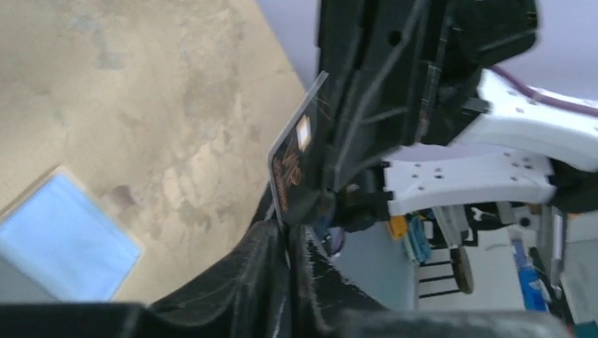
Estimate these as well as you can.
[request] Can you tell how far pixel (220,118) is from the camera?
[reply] approx. 495 millimetres
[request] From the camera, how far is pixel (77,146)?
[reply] approx. 319 millimetres
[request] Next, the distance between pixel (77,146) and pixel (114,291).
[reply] approx. 123 millimetres
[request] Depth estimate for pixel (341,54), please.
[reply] approx. 191 millimetres
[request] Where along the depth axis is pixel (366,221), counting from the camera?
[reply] approx. 507 millimetres
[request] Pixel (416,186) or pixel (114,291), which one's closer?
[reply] pixel (114,291)
